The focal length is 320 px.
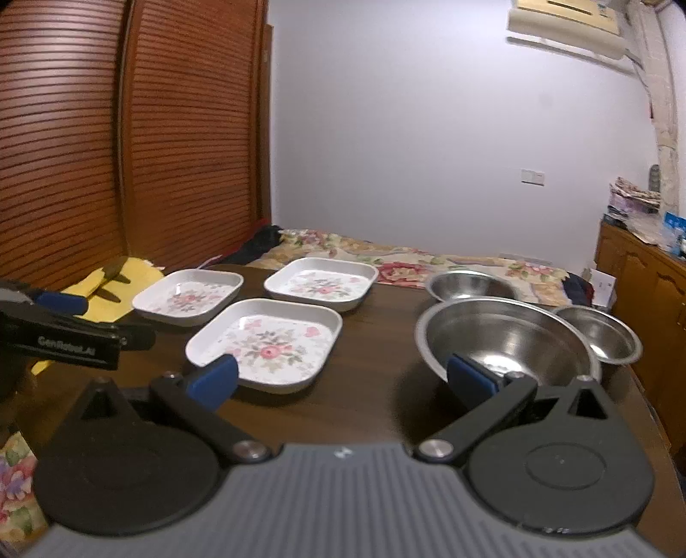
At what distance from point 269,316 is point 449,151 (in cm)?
195.0

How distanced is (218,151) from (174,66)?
1.352 ft

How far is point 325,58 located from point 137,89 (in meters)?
1.715

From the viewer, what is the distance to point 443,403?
257 millimetres

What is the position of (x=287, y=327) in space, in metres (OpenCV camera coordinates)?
(-0.068, 0.056, 0.370)

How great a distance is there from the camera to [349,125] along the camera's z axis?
6.796ft

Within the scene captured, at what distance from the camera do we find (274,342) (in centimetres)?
34.3

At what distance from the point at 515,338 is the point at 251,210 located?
53.26 inches

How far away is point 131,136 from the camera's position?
710 millimetres

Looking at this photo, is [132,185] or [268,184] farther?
[268,184]

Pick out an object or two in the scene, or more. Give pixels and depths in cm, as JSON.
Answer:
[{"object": "small bowl", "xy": [600, 337], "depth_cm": 29.9}, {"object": "large bowl", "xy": [506, 339], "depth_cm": 30.4}]

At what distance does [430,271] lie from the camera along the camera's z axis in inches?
50.52

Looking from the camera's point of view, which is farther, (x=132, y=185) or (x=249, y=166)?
(x=249, y=166)

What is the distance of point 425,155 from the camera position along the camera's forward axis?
6.518 ft

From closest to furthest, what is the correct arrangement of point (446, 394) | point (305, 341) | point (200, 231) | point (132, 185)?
point (446, 394) → point (305, 341) → point (132, 185) → point (200, 231)

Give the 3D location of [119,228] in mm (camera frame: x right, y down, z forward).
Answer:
(-689, -159, 781)

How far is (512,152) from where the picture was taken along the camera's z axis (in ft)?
5.835

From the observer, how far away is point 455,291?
0.432 meters
